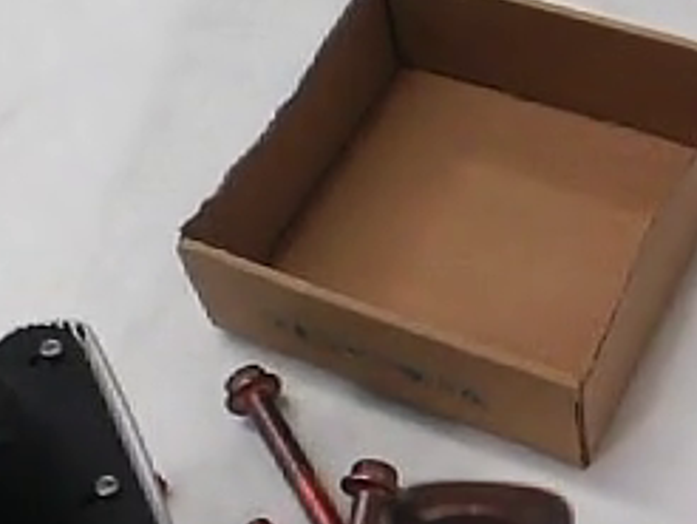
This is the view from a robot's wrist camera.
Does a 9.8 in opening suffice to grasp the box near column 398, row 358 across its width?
Yes
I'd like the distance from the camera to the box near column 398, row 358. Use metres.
I'd estimate 0.449 m.
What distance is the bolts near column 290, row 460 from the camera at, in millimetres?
Approximately 455 mm.
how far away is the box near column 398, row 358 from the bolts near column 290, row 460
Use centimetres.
Estimated: 4.9 cm.
